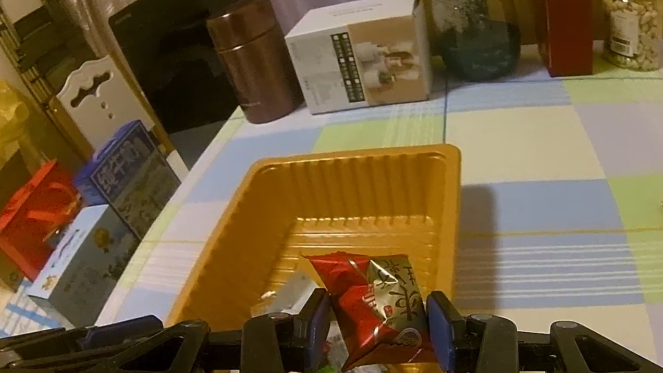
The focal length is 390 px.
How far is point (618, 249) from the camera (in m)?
0.285
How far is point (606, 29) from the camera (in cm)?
48.0
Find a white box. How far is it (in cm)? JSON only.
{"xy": [357, 53], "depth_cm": 50.7}
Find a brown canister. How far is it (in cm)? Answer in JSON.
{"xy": [247, 36], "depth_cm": 52.9}
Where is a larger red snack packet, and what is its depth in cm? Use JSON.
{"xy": [378, 300], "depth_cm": 13.3}
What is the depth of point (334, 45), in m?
0.503
